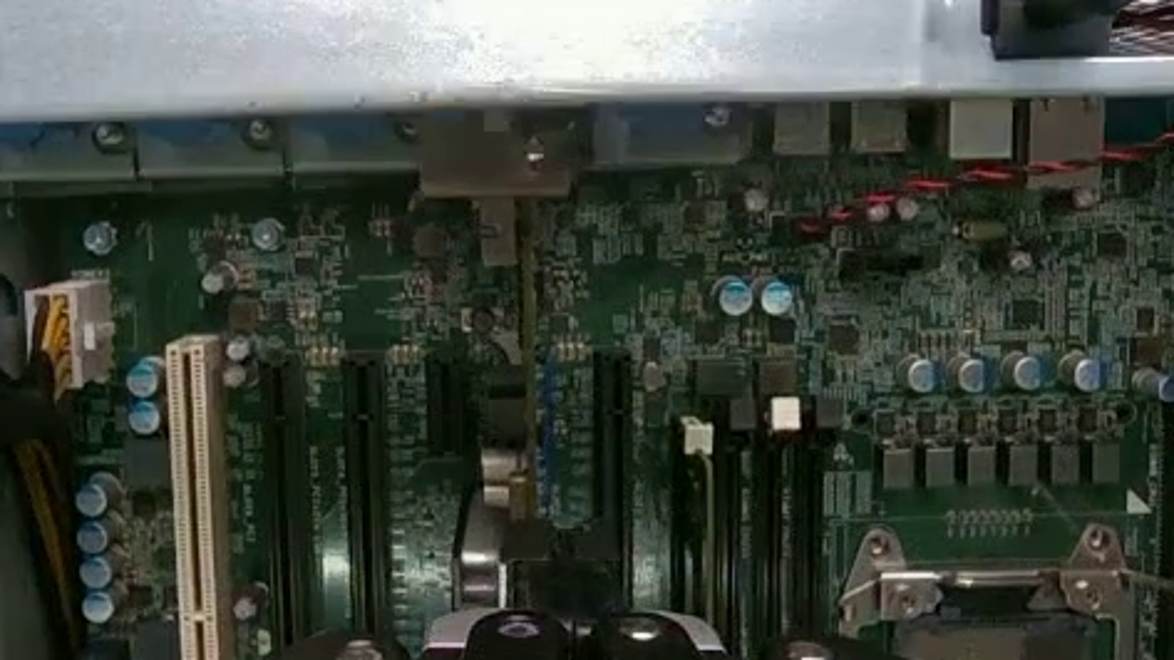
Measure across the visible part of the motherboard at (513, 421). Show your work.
Real span: about 27.3 cm
Opposite edges: (78, 412), (1163, 436)
Apparent span = sqrt((1163 - 78)^2 + (436 - 412)^2) = 1085 px
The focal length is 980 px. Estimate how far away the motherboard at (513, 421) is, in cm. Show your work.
Depth = focal length * real span / apparent span = 980 * 27.3 / 1085 = 24.7 cm
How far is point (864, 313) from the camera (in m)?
0.242
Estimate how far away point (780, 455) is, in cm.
23.9
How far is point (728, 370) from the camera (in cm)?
23.7
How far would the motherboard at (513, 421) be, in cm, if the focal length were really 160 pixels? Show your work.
Depth = focal length * real span / apparent span = 160 * 27.3 / 1085 = 4.0 cm
